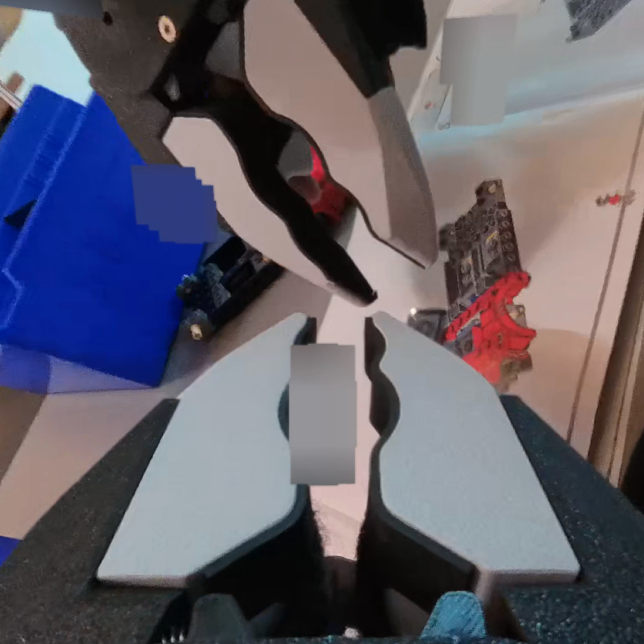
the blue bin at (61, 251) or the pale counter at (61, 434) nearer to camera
blue bin

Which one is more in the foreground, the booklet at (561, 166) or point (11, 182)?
booklet at (561, 166)

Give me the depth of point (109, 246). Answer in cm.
27.7

